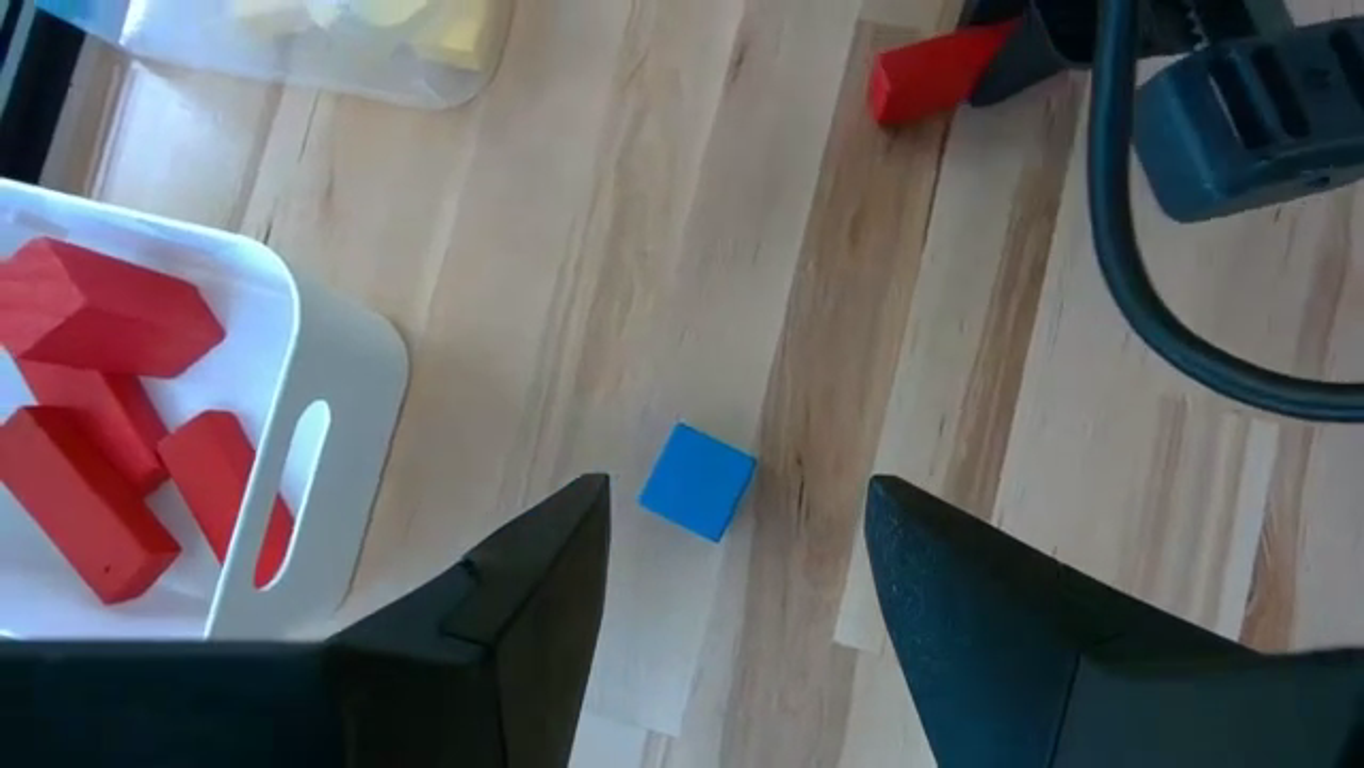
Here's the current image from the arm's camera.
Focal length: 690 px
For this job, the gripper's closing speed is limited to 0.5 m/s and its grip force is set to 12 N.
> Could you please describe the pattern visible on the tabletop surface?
Wood grain in strips
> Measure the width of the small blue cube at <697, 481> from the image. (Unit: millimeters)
30 millimetres
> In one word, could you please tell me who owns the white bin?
Unknown
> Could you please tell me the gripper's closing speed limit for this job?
The gripper's closing speed is limited to 0.5 m/s.
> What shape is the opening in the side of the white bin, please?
An elongated rounded slot
